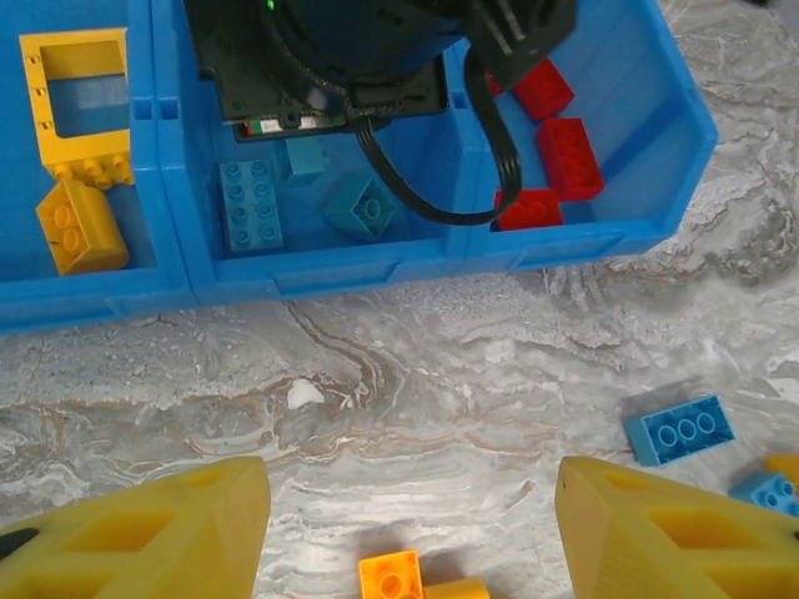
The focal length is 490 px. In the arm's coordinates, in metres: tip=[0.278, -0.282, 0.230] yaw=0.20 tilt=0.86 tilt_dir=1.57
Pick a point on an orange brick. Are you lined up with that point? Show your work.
Orange brick: pixel (392, 577)
Going straight down, the gripper lands at: (332, 495)
Error right in the picture ≈ 0.033 m
Error up in the picture ≈ -0.040 m
Picture right, in the arm's axes = (cos(yaw), sin(yaw)) = (cos(0.20), sin(0.20)) = (0.980, 0.199)
Picture up, in the arm's axes = (-sin(yaw), cos(yaw)) = (-0.199, 0.980)
Move = error right × picture right + error up × picture up = 0.033 × (0.980, 0.199) + (-0.040) × (-0.199, 0.980) = (0.040, -0.033) m
Goal = tip + move = (0.278, -0.282) + (0.040, -0.033) = (0.318, -0.315) m
Length of the move = √(0.040² + (-0.033)²) = 0.052 m
Lined up (within 0.02 m)? 0.052 ≥ 0.02, so no
